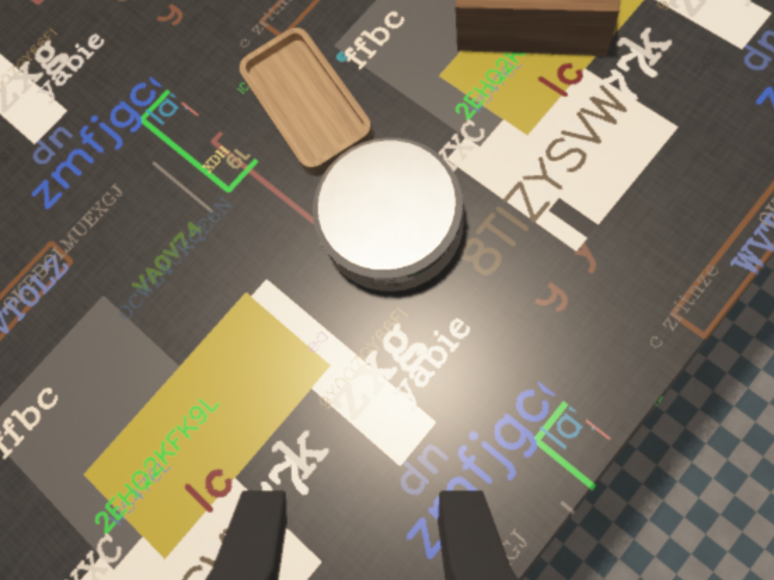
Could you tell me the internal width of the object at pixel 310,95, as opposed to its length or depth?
4.3 centimetres
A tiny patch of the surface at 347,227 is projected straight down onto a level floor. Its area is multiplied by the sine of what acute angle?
90 deg
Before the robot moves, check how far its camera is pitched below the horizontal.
73 deg
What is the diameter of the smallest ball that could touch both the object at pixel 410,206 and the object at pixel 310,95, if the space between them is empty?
1.2 centimetres
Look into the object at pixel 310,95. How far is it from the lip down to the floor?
0.8 centimetres
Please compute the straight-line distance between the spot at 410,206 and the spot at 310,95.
11.8 centimetres
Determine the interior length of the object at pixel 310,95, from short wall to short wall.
8.7 centimetres
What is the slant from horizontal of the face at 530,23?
90 deg
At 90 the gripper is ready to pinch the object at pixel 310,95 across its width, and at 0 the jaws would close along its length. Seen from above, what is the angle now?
58 deg
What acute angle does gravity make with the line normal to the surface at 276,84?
0 deg
